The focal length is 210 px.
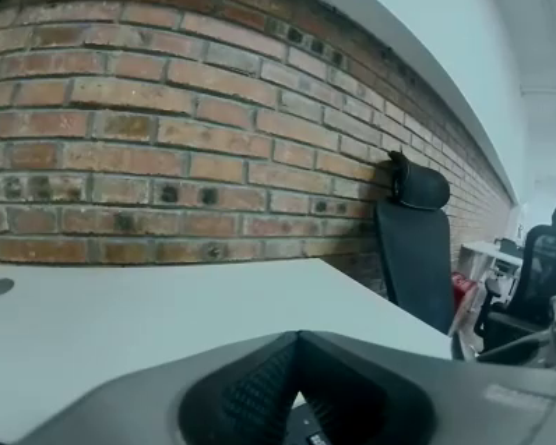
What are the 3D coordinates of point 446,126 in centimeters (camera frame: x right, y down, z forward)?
(79.3, -47.2, 79.3)

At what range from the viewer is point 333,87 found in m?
0.49

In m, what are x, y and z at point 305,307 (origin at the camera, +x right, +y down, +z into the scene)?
(0.045, 0.143, 0.336)

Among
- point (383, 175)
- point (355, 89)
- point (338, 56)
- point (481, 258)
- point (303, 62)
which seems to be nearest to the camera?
point (303, 62)

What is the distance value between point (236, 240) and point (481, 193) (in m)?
1.88

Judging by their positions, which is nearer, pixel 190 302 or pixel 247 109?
pixel 190 302

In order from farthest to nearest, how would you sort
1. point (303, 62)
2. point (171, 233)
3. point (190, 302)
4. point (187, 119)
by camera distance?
point (303, 62), point (171, 233), point (187, 119), point (190, 302)

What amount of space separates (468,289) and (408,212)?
985mm

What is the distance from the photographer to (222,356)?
0.08 meters

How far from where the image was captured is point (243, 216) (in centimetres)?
46.3

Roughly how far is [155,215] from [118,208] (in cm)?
7.2

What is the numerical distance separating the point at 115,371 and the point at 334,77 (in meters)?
0.70

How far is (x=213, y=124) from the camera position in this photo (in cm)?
39.3

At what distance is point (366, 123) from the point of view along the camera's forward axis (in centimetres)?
56.5

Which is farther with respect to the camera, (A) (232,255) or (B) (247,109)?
(A) (232,255)

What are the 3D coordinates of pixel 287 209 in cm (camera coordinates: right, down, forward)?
(2.2, -3.1, 50.9)

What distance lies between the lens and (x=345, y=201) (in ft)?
1.94

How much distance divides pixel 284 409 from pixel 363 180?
62.0 centimetres

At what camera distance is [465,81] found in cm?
56.4

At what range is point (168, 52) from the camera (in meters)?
0.32

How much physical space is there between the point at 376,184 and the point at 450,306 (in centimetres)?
52.2

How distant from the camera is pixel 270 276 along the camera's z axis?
436 mm

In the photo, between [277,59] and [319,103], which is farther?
[319,103]
